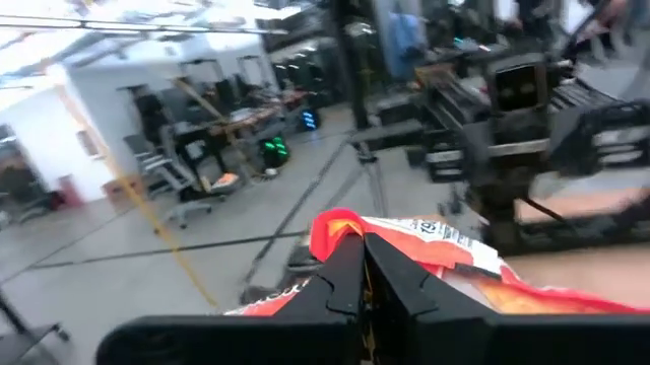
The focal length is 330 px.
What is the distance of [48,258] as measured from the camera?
4.076 metres

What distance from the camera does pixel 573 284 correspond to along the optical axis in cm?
41.8

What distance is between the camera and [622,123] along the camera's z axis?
26.9cm

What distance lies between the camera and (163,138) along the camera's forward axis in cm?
387.1

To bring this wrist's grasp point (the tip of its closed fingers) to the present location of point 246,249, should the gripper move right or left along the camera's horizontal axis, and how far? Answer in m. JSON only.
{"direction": "left", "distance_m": 0.706}

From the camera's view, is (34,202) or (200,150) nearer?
(200,150)

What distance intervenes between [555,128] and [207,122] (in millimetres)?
4438

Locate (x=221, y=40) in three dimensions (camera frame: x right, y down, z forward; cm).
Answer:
(-175.6, -241.8, 543.2)

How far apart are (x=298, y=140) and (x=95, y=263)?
3.647m

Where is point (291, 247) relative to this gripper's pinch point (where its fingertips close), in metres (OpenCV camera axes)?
(-0.295, 0.481, 2.525)

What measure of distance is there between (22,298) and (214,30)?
4.420 meters

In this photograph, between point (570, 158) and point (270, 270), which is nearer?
point (570, 158)

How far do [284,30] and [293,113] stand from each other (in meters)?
1.370

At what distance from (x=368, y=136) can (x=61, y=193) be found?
6906 mm

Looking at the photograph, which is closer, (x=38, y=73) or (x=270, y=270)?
(x=270, y=270)

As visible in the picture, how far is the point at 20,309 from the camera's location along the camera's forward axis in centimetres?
291.7

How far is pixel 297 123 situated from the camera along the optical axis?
5.985m

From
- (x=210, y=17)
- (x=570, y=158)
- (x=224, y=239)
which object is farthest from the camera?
(x=210, y=17)

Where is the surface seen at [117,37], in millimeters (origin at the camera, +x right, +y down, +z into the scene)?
(-3336, -2358, 5161)

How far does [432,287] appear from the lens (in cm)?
6.8

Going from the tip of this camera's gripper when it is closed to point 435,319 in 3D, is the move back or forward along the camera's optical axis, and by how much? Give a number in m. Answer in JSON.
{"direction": "back", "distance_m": 0.055}

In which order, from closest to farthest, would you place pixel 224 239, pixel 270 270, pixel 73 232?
pixel 270 270, pixel 224 239, pixel 73 232

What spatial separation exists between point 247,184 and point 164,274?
2.051 m

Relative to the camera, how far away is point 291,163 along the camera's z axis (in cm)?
503.1

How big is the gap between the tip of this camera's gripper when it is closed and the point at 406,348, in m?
0.049

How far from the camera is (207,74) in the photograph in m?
5.254

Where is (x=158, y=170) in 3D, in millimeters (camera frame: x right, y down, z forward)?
(-1875, -163, 3639)
